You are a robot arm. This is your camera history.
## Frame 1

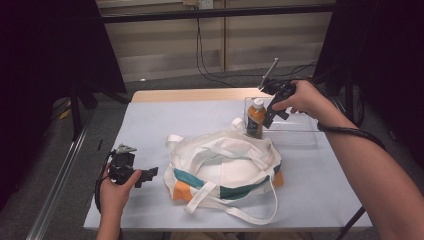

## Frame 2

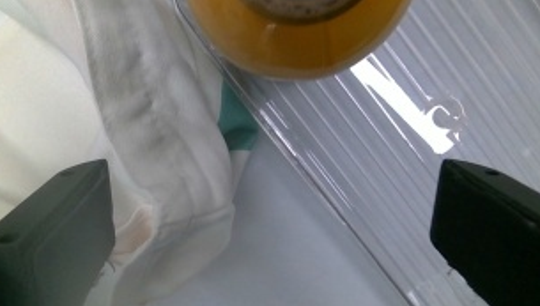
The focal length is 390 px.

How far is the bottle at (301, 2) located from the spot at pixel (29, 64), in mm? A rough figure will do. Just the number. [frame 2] 198
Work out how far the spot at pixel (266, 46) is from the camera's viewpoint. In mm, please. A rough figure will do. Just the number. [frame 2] 124
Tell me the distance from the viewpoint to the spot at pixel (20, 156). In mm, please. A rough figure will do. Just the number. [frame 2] 234
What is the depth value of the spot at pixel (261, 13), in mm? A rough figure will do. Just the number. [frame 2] 115
